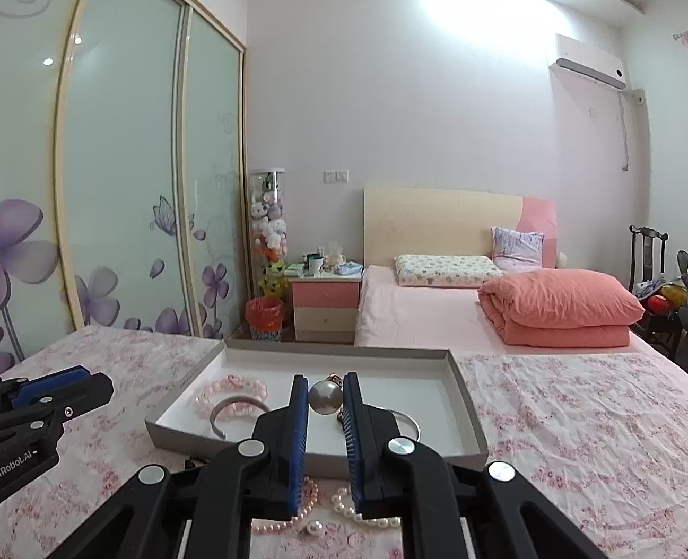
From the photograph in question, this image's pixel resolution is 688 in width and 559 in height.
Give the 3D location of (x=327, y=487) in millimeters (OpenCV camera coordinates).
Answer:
(-12, 175, 236)

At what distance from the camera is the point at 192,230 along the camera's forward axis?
163.1cm

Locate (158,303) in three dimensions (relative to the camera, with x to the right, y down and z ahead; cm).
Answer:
(-87.4, 10.1, 137.2)

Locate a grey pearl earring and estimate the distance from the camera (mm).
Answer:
(324, 396), 115 mm

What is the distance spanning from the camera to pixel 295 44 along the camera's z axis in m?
2.031

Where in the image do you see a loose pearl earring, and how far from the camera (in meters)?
(313,528), 0.188 meters

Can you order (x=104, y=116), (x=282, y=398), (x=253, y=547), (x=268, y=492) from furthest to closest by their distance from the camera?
(x=104, y=116)
(x=282, y=398)
(x=253, y=547)
(x=268, y=492)

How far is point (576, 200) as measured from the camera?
2089mm

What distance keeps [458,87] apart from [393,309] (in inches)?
68.86

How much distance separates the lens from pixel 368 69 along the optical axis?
2.046 metres

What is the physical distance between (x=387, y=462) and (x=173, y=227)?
1.687 metres

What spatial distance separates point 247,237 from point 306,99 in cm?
113.5

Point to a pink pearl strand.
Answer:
(284, 525)

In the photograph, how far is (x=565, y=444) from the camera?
10.05 inches

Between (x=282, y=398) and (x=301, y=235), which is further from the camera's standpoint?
(x=301, y=235)

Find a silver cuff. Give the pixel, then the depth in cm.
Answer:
(231,409), 32.5 cm

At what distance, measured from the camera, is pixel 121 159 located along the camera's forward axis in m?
1.054

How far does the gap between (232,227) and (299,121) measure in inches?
36.01

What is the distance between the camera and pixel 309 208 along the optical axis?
7.636 ft

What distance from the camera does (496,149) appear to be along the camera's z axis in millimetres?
2092

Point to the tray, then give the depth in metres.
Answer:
[469,409], 0.301 metres

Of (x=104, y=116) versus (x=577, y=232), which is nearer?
(x=104, y=116)
